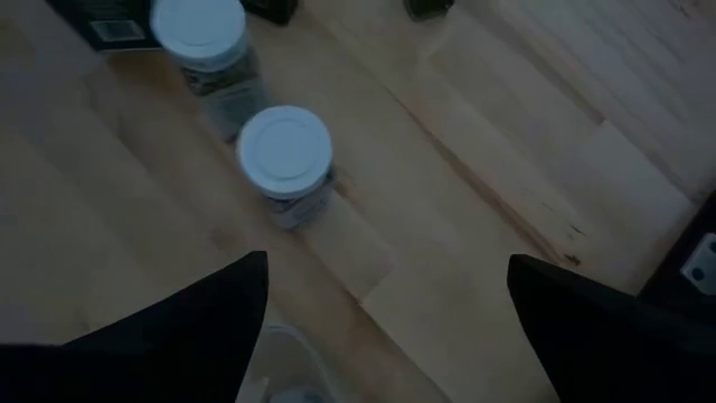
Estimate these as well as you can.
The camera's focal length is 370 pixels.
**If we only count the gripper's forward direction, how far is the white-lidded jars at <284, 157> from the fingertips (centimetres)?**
Roughly 7.5 centimetres

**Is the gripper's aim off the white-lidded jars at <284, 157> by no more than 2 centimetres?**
No

